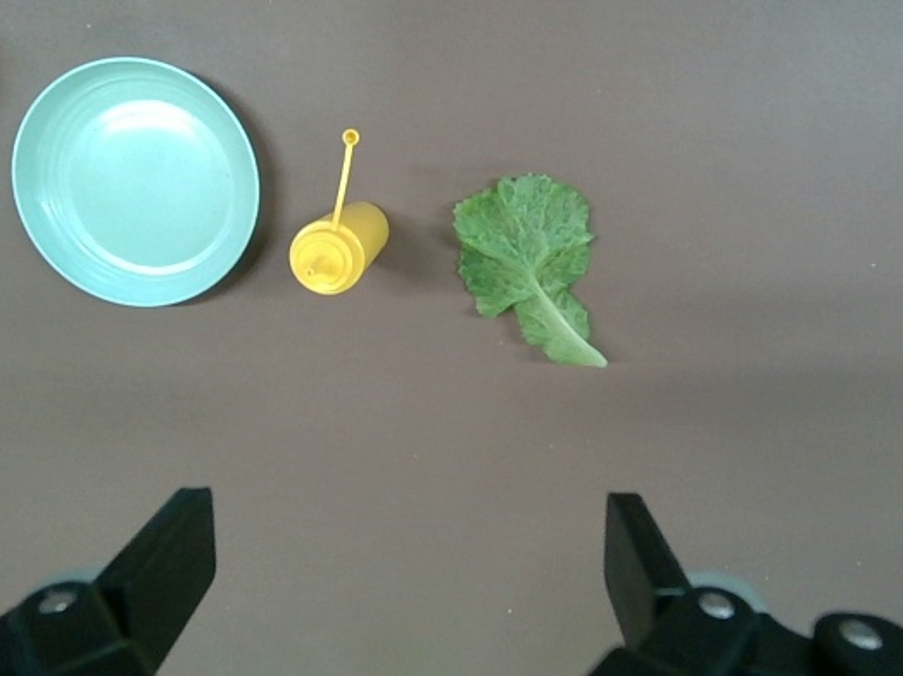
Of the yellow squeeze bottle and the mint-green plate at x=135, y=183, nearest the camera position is the yellow squeeze bottle.
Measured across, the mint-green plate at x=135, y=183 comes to 19.7 centimeters.
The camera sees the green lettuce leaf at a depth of 54.1 centimeters.
